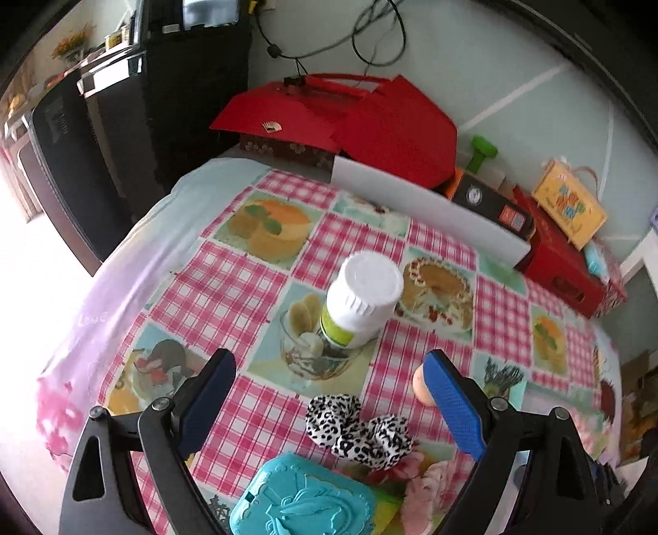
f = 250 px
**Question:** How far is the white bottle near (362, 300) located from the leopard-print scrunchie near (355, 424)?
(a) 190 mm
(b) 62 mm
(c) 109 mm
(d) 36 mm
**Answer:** c

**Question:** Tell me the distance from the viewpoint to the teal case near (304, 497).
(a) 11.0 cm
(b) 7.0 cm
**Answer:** a

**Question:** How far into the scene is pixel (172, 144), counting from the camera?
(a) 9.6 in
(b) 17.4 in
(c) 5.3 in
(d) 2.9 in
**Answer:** b

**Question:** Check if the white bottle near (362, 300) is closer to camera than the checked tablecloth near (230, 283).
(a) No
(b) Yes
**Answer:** b

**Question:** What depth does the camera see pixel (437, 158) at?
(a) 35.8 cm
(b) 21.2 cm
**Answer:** a

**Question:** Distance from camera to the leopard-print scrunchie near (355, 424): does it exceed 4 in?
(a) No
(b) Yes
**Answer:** b

